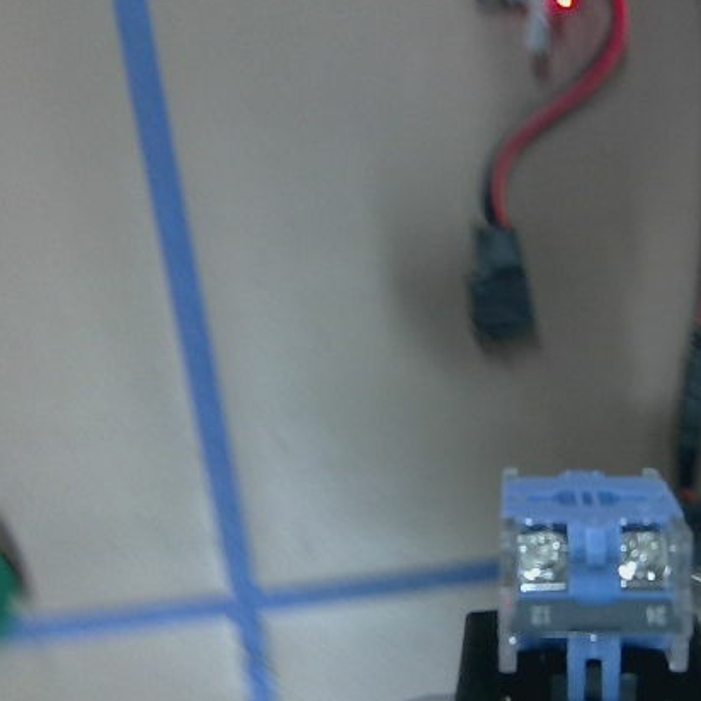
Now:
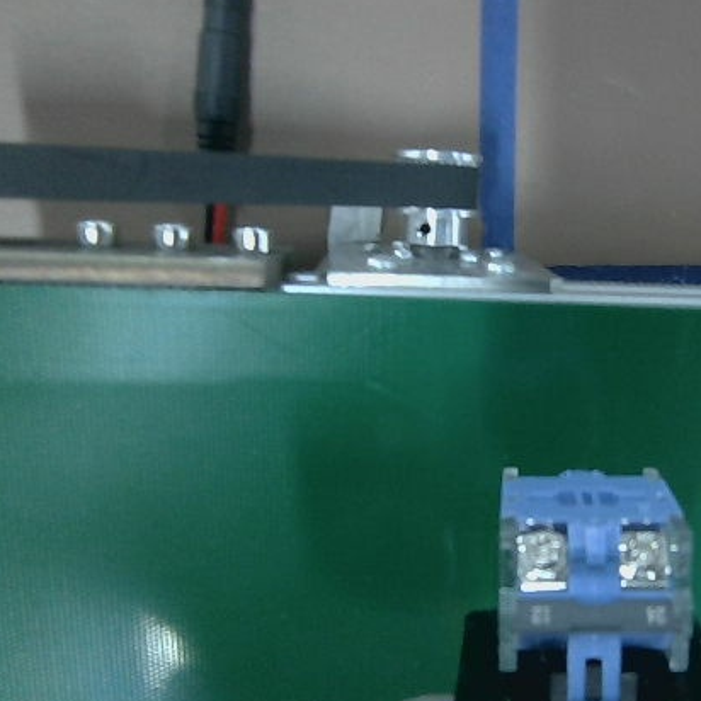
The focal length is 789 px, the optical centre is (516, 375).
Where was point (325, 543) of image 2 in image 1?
hidden
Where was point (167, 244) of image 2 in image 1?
hidden
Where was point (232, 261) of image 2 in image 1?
hidden
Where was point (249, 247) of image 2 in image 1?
hidden
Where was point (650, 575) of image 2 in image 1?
moved
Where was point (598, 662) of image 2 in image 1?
moved
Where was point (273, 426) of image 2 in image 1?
hidden
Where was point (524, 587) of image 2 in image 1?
moved
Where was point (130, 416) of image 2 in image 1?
hidden
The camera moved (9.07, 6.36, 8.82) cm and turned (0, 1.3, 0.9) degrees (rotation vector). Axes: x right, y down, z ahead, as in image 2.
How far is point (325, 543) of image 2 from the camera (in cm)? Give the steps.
Same point in image 1: hidden, so can't triangulate
Depth by eye ≈ 15.9 cm
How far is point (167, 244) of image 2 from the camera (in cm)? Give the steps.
Same point in image 1: hidden, so can't triangulate
Depth by eye ≈ 15.2 cm
